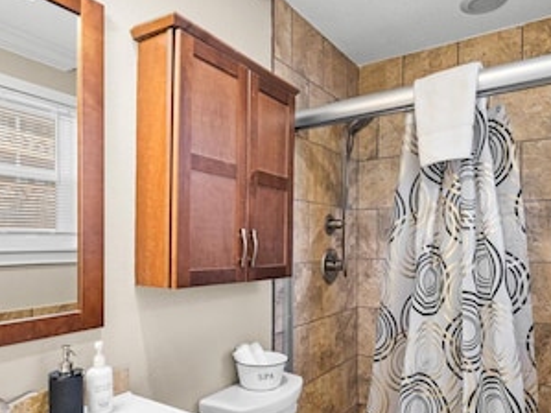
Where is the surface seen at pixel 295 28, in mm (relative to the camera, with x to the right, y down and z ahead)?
(103, -823, 2100)

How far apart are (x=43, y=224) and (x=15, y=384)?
38cm

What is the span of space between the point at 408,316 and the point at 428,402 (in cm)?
35

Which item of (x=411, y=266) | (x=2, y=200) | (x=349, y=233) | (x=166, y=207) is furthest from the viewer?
(x=349, y=233)

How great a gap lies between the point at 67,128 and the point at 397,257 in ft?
4.39

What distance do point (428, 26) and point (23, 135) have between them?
76.3 inches

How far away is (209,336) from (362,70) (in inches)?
75.7

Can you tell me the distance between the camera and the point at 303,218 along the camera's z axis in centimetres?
206

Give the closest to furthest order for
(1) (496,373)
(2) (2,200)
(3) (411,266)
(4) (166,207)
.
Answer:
1. (2) (2,200)
2. (4) (166,207)
3. (1) (496,373)
4. (3) (411,266)

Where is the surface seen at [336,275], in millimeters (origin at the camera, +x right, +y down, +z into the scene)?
(334, 385, 2285)

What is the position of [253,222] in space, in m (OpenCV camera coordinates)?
(-0.07, 0.06, 1.46)

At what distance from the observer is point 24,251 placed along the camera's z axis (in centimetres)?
104

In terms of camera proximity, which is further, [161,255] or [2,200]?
[161,255]

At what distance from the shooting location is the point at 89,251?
115 centimetres

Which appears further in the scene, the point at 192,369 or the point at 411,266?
the point at 411,266

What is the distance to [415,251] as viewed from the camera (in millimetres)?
1806

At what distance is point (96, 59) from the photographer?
1190 mm

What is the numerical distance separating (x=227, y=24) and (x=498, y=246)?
51.9 inches

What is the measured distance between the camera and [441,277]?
67.0 inches

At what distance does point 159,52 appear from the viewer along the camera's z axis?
127 centimetres

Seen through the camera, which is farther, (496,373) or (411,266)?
(411,266)

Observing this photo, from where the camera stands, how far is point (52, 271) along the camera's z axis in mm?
1074

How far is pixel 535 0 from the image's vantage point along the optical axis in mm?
1973
